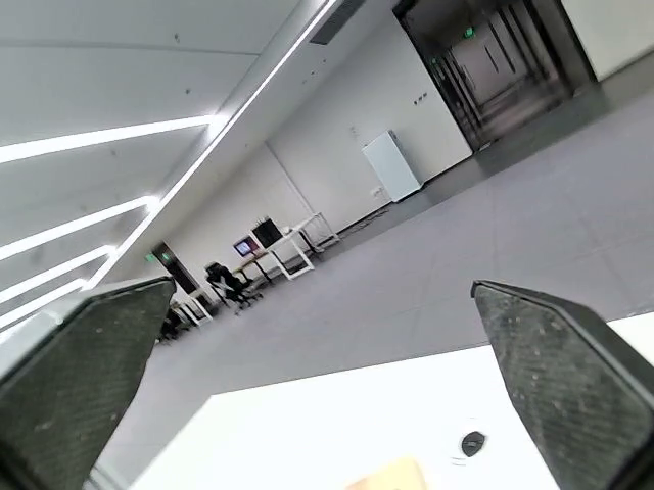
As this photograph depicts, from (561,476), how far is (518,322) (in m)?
0.032

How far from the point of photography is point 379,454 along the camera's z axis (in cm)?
35.3

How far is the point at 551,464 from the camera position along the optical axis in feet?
0.216

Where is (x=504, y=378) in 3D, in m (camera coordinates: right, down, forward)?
(0.047, 0.030, 0.081)

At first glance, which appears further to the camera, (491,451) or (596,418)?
(491,451)

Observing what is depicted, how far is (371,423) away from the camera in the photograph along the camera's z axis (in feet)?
1.322

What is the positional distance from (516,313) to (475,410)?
1.011 feet

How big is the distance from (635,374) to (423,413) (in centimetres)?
35.9

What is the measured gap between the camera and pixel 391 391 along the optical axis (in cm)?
42.8

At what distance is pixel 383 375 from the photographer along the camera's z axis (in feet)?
1.534

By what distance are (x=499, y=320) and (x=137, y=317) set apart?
0.093m

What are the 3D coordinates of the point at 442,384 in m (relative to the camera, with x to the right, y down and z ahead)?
(0.144, 0.148, 0.382)

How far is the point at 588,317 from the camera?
0.061 meters

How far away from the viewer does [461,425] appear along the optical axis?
12.64 inches

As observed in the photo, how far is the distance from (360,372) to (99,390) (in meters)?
0.484

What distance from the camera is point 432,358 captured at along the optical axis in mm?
432

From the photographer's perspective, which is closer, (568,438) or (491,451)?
(568,438)

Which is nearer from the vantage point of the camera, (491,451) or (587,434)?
(587,434)

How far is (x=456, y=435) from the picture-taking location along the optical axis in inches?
12.45

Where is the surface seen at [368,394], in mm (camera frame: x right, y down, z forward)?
(63, 191, 453)
